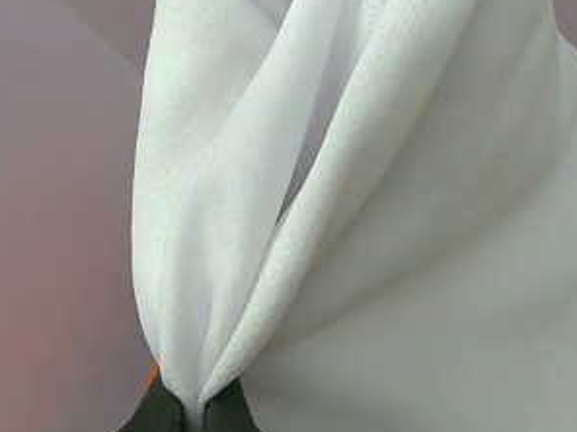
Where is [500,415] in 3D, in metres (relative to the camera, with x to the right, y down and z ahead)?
(0.044, 0.042, 0.160)

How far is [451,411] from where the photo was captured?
6.07 inches

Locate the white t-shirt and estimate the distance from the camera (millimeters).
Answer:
(462, 253), 156 millimeters

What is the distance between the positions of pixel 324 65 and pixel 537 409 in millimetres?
89

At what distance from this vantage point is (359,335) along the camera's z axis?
0.478 ft

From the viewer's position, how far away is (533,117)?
15.7 cm

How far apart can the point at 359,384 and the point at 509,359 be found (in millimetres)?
38

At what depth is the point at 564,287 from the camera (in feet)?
0.56

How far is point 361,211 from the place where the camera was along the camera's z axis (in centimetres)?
13.7

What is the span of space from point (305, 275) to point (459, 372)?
44 mm

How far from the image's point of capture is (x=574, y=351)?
17.3cm

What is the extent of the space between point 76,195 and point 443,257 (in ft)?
1.15

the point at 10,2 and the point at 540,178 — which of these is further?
the point at 10,2

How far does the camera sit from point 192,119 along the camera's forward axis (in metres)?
0.14

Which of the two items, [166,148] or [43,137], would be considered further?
[43,137]

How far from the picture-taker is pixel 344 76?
0.13 meters

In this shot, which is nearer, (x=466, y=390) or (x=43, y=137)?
(x=466, y=390)

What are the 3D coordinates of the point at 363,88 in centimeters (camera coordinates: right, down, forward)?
(1.2, -2.1, 12.8)
